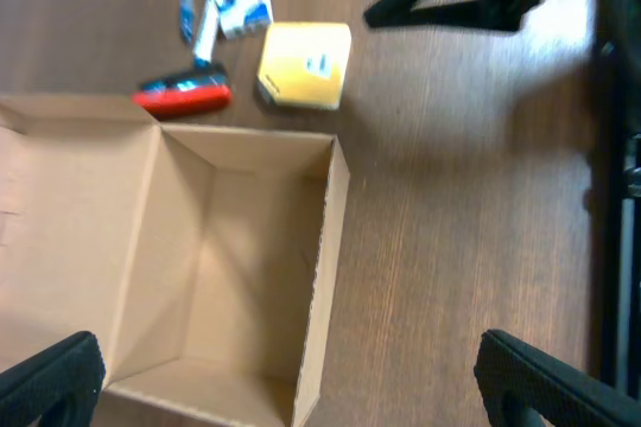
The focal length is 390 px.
- I'm aiming for the blue pen near [186, 36]: left or right from here?
- Left for the blue pen near [186, 36].
- In the direction the gripper is pointing, how far off is the blue pen near [186, 36]? Round it.
- 0.38 m more.
- What is the up/down distance the TCP must travel in the tool frame to align with the blue pen near [186, 36]? Round it.
- The blue pen near [186, 36] is 0.06 m up.
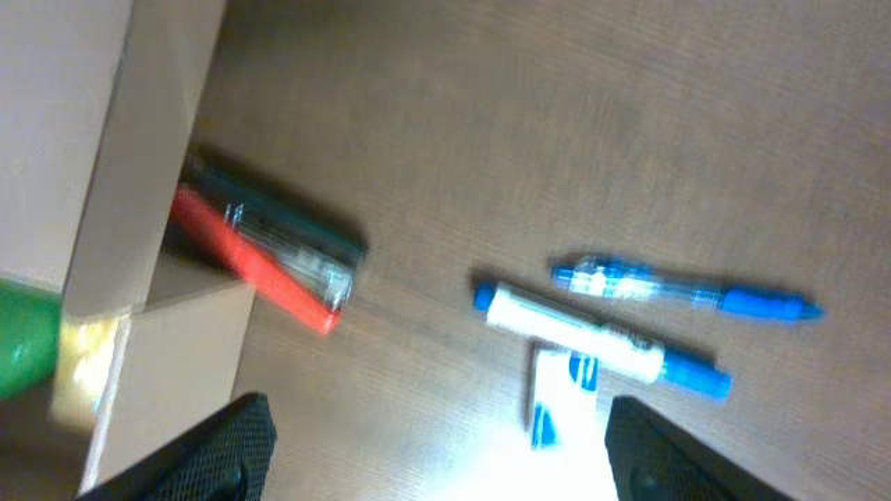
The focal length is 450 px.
- I'm aiming for the blue pen near [607, 277]: left or right from here?
- Right for the blue pen near [607, 277].
- In the direction the gripper is pointing, how far off is the blue pen near [607, 277]? Round it.
- 0.14 m more.
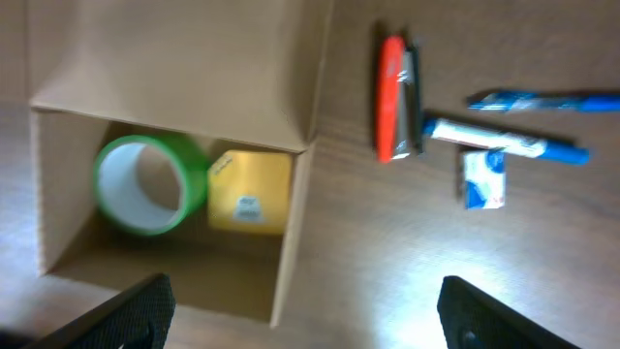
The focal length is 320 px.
- I'm aiming for the hollow green tape roll near [145, 218]: left or right from here?
- Left for the hollow green tape roll near [145, 218].
- In the direction the gripper is pointing, how far off is the hollow green tape roll near [145, 218]? Round it.
- 0.18 m more.
